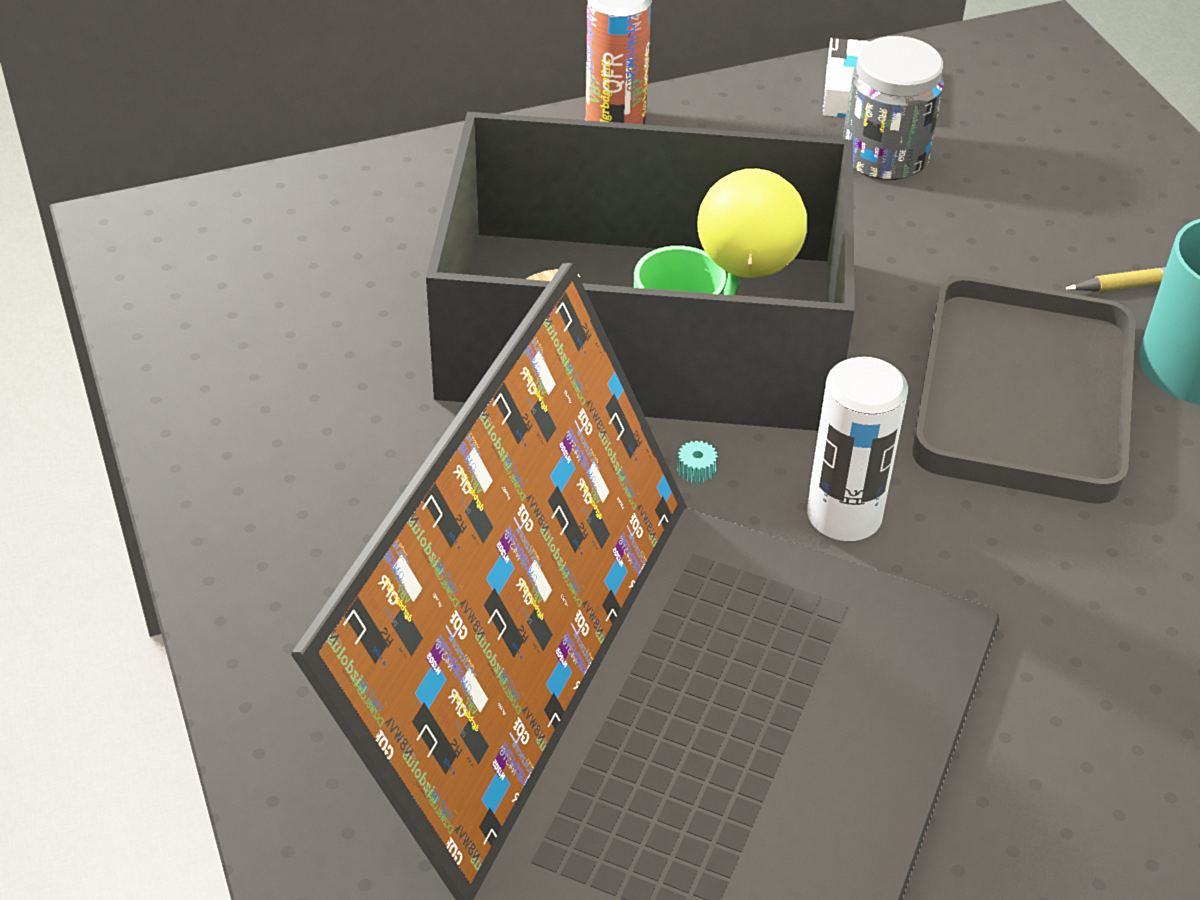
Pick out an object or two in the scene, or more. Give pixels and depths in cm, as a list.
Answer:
- marker (1122, 281): 143.1 cm
- laptop (631, 663): 115.3 cm

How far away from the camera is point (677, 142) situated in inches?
54.45

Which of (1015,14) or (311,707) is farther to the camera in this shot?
(1015,14)

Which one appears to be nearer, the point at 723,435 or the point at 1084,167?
the point at 723,435

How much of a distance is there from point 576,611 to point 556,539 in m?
0.051

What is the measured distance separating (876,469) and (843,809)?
0.775 feet

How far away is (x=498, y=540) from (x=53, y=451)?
1490mm

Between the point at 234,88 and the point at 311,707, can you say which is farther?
the point at 234,88

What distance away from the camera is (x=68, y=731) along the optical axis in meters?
2.078

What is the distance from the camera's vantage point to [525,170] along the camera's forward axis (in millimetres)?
1416

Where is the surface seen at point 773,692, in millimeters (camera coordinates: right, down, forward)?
(111, 155, 1138)

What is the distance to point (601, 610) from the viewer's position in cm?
115.4

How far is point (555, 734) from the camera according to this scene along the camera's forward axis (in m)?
1.107

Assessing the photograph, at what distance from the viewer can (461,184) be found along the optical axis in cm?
134.3

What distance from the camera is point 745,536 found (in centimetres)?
123.2

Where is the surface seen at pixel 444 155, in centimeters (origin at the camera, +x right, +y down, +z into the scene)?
(-13.5, -25.6, 154.7)

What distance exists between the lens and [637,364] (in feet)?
4.234

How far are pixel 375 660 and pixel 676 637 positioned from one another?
0.268m
